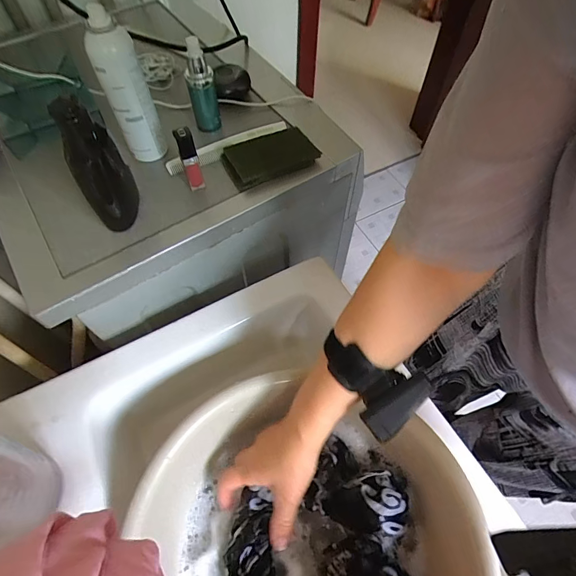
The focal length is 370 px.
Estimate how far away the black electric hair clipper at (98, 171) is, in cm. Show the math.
Opposite edges: (55, 98), (132, 226)
Physical size ≈ 15.6 cm
Size in pixels = √((132 − 55)² + (226 − 98)²) = 149 px
Depth = focal length × physical size / size in pixels = 370 × 15.6 / 149 = 38.7 cm
